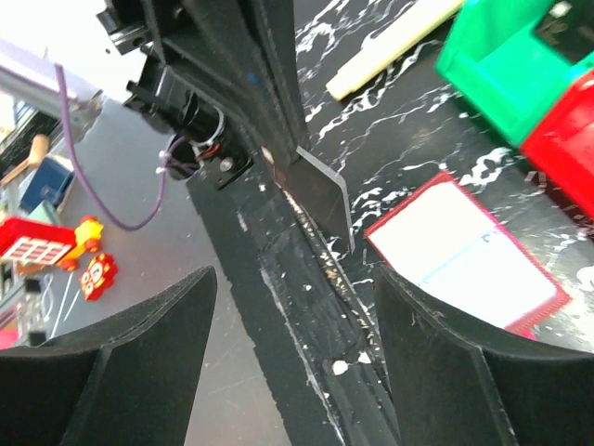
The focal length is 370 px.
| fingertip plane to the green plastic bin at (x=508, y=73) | 26.8 cm |
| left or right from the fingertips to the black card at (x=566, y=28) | right |
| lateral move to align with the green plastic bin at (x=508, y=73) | right 21.1 cm |
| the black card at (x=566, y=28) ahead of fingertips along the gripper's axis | 27.2 cm |
